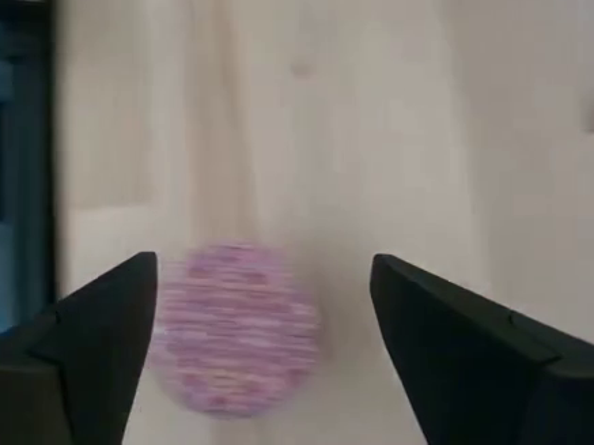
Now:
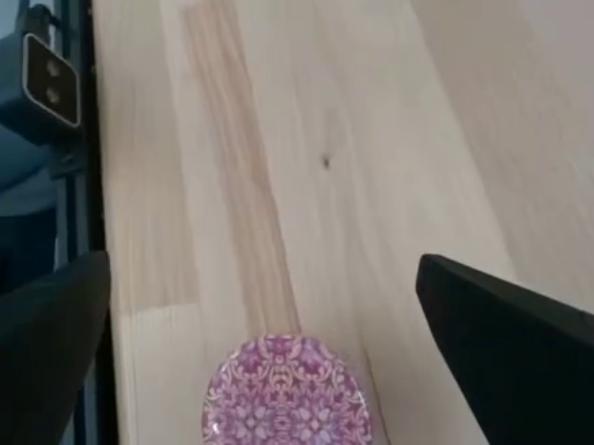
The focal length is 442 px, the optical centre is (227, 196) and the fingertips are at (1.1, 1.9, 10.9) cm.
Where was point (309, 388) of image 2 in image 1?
[256, 297]
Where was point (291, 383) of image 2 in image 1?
[239, 291]
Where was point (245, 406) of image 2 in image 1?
[191, 309]
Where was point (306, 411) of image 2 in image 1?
[251, 318]
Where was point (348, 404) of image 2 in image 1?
[295, 315]
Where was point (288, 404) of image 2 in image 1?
[233, 311]
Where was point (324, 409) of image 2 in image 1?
[270, 318]
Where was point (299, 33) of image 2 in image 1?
out of view
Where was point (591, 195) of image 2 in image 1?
[565, 131]
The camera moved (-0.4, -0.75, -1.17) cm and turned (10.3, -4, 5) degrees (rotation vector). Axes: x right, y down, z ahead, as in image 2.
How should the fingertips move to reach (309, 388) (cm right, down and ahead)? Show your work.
In image 1: (256, 297)
Lens distortion: small
With the camera's turn undone = (256, 297) rotated by (-10.3, 4, -5) degrees = (303, 382)
Parallax in x = 303 - 309 = -6 px, too small to triangulate
Depth by eye: about 15.1 cm
Right of the camera = (x - centre x) * depth / focal length = (309 - 227) * 15.1 / 442 = 2.8 cm
Down from the camera = (y - centre y) * depth / focal length = (388 - 196) * 15.1 / 442 = 6.6 cm
Offset = (right, down, depth) - fingertips = (2.8, 6.6, 15.1) - (1.1, 1.9, 10.9) = (1.7, 4.7, 4.2) cm
Between the fingers? no
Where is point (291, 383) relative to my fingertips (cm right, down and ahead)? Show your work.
In image 1: (239, 291)
Lens distortion: small
With the camera's turn undone = (239, 291) rotated by (-10.3, 4, -5) degrees = (284, 376)
Parallax in x = 284 - 291 = -7 px, too small to triangulate
Depth by eye: about 15.4 cm
Right of the camera = (x - centre x) * depth / focal length = (291 - 227) * 15.4 / 442 = 2.2 cm
Down from the camera = (y - centre y) * depth / focal length = (383 - 196) * 15.4 / 442 = 6.5 cm
Offset = (right, down, depth) - fingertips = (2.2, 6.5, 15.4) - (1.1, 1.9, 10.9) = (1.1, 4.6, 4.5) cm
Between the fingers? no
